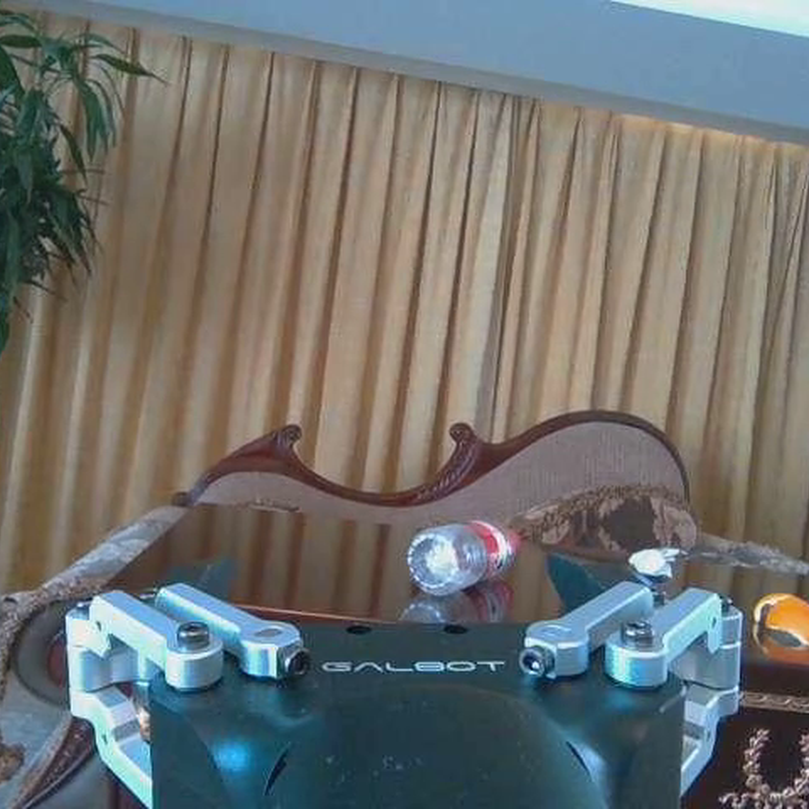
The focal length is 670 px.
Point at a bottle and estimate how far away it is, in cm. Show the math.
Location: (450, 557)
Edges: (457, 524), (470, 585)
Size in pixels = √((470 - 457)² + (585 - 524)²) = 62 px
Real size ≈ 5.9 cm
Depth = focal length · real size / size in pixels = 670 · 5.9 / 62 = 63.8 cm
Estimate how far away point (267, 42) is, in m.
2.599
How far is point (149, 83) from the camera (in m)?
2.572
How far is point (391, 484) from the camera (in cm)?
269.7
